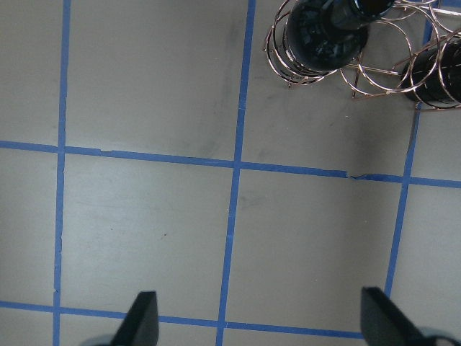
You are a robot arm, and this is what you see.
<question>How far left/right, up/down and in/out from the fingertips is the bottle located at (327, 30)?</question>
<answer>Right by 6.3 cm / up by 16.1 cm / forward by 11.7 cm.</answer>
